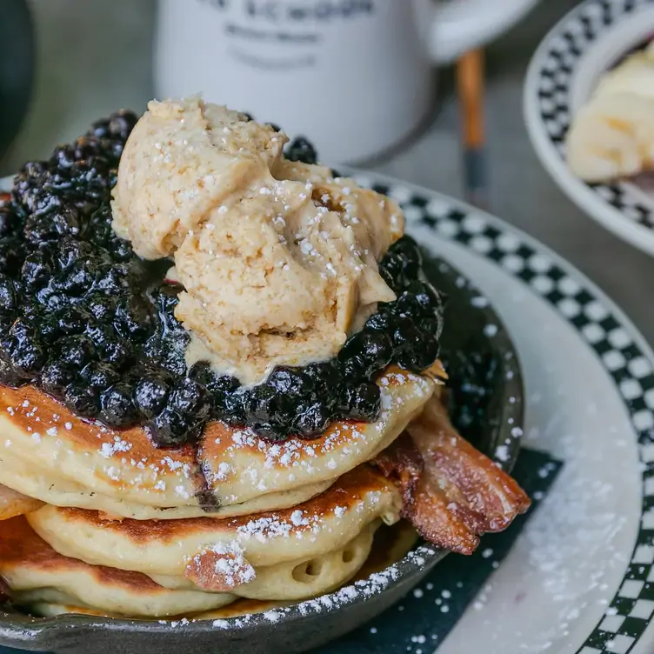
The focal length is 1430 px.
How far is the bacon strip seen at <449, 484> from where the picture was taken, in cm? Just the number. 40.8
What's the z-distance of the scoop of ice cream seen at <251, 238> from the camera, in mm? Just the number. 371
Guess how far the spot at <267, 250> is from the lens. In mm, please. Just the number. 372
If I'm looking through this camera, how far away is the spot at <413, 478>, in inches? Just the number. 15.9
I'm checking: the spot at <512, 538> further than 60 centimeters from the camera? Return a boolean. false
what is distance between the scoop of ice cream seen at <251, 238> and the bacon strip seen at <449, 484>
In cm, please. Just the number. 9.5
